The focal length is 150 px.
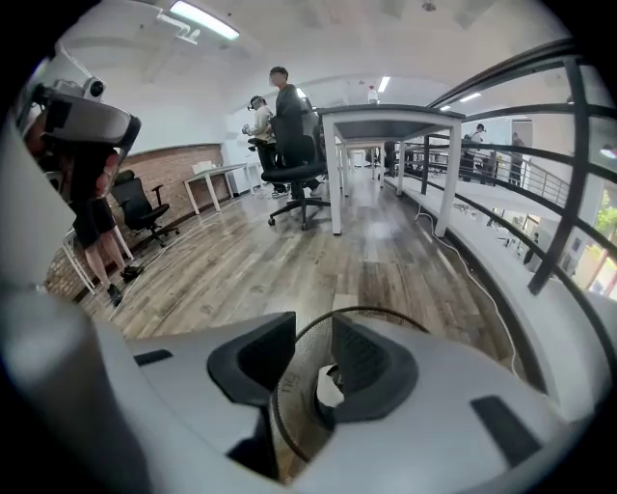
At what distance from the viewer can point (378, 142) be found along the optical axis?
1.893 metres

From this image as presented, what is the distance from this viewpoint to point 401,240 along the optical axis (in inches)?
33.24

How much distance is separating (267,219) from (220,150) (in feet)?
10.170

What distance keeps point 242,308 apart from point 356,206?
1.379m

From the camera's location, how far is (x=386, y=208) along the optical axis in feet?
4.457

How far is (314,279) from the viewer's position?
0.670 meters

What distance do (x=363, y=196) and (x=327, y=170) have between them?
3.299 ft

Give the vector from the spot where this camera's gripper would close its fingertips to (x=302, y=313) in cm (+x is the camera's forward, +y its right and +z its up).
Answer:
(41.6, -3.8, -21.4)

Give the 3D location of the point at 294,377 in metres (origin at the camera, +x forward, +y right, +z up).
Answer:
(0.329, -0.056, -0.387)

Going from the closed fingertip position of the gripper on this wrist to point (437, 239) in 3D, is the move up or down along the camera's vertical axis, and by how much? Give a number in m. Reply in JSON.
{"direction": "up", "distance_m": 0.077}

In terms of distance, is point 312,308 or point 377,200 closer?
point 312,308

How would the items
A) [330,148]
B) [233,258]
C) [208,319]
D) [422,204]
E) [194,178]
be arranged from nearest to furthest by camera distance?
[208,319]
[330,148]
[233,258]
[422,204]
[194,178]

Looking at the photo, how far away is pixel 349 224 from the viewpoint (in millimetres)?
1139

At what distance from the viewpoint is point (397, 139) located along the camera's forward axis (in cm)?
131.6

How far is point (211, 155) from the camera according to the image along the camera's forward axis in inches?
106.37

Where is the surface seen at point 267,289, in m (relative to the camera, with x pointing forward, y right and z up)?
(0.645, -0.217, -0.218)

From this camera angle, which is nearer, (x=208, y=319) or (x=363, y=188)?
(x=208, y=319)

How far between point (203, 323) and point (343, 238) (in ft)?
2.956

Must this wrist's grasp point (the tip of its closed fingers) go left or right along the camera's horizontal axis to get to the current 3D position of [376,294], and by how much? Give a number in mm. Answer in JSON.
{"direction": "right", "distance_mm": 260}

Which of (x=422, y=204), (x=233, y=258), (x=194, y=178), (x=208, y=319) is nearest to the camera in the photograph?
(x=208, y=319)

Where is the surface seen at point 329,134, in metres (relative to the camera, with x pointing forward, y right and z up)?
(0.676, 0.082, 0.587)

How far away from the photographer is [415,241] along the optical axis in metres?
0.815

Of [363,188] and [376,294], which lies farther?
[363,188]

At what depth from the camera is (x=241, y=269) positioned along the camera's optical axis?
0.803 metres

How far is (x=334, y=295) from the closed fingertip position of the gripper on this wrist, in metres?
0.505

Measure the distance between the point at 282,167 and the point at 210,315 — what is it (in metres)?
1.423

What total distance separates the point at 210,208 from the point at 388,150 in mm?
4123
